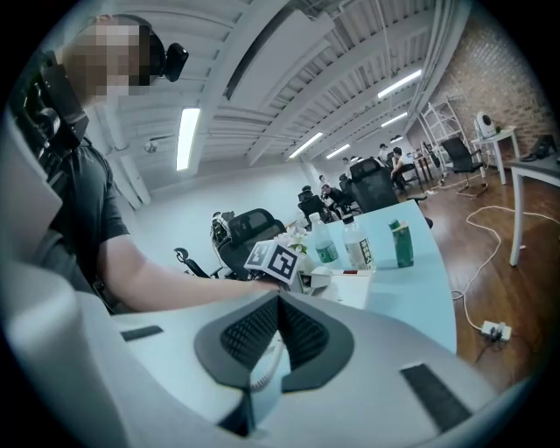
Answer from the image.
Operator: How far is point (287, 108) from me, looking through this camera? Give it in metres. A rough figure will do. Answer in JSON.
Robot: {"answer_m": 2.28}
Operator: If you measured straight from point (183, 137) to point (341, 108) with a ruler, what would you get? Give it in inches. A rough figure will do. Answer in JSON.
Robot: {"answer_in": 158}
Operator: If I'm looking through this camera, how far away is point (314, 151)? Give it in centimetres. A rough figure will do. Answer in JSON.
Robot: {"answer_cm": 483}
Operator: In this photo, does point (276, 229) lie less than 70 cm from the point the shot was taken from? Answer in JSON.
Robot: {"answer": false}
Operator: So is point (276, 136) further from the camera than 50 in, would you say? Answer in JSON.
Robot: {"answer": true}
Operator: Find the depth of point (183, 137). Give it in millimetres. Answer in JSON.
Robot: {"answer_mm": 1266}
